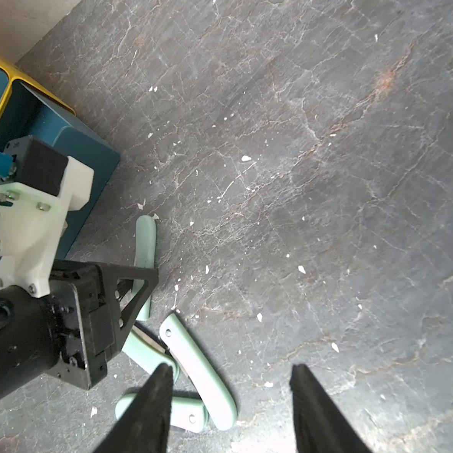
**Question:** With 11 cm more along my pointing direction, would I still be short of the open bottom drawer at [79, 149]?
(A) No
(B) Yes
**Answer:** B

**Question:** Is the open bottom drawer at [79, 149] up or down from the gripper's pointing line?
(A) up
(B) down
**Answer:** A

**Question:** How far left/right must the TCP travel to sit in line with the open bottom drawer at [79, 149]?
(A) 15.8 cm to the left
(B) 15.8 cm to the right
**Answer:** A

